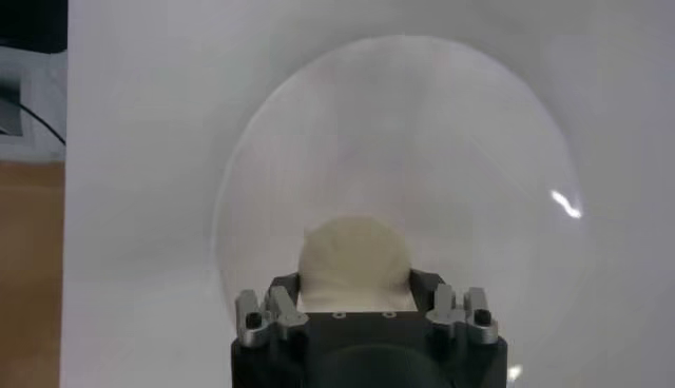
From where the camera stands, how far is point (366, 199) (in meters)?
0.283

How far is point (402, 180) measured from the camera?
288 millimetres

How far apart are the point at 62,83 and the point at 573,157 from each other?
890 mm

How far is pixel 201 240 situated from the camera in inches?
10.41

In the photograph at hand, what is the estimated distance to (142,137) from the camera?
0.829ft

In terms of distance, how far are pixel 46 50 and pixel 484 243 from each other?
0.861m

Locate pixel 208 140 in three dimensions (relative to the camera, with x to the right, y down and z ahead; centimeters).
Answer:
(-9.9, -4.5, 26.2)

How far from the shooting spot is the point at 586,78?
1.053ft

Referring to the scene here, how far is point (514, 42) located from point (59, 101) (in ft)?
2.747

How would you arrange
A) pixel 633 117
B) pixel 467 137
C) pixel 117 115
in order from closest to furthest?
pixel 117 115 < pixel 467 137 < pixel 633 117

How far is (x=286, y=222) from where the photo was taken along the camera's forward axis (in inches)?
10.63

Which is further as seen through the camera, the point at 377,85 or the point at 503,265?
the point at 503,265

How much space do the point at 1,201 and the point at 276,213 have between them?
0.697 meters

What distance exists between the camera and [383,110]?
0.909 ft

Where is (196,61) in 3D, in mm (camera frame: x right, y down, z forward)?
(-107, -103, 257)

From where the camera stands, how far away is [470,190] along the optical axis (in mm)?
300

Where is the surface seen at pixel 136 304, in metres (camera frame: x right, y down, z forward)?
(-0.152, 0.077, 0.258)

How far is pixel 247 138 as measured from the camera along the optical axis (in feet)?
0.814

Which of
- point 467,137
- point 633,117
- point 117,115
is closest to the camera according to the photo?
point 117,115

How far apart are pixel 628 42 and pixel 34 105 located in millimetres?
975

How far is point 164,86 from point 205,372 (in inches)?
8.66

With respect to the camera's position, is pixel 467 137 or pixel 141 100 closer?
pixel 141 100

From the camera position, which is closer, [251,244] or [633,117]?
[251,244]
